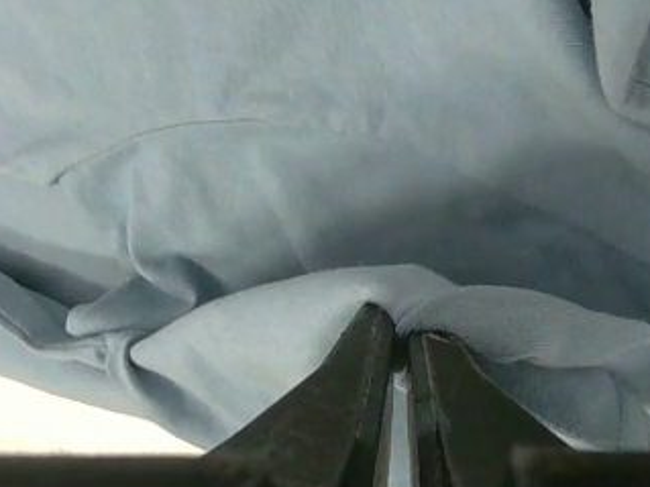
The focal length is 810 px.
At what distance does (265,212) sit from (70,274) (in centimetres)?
12.8

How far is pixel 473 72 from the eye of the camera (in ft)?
0.618

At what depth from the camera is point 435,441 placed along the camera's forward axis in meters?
0.087

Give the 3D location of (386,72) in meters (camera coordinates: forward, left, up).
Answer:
(0.210, -0.016, 0.045)

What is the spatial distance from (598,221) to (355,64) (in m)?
0.076

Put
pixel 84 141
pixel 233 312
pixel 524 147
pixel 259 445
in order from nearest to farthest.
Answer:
pixel 259 445 < pixel 524 147 < pixel 233 312 < pixel 84 141

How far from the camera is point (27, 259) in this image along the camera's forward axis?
370mm

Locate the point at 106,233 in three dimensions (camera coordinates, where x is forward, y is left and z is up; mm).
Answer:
(322, 84, 4)

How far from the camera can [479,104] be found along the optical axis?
194 mm

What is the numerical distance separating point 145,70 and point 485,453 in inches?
8.24

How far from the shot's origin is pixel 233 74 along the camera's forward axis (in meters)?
0.241

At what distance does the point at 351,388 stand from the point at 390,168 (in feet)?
0.444

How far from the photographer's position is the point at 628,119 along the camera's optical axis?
16.4 cm

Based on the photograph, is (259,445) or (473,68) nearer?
(259,445)

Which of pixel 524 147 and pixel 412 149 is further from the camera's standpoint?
pixel 412 149

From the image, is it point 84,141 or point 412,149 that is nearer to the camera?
point 412,149

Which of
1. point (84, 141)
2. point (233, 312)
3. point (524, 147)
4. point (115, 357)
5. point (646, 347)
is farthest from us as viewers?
point (115, 357)

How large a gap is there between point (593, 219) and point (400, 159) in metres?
0.058

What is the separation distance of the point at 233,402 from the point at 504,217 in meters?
0.147

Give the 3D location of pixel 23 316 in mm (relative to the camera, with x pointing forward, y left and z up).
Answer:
(375, 133, -33)

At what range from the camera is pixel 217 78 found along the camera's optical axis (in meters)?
0.245

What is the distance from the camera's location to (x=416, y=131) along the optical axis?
0.216m

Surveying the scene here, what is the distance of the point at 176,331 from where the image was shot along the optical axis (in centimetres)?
30.4
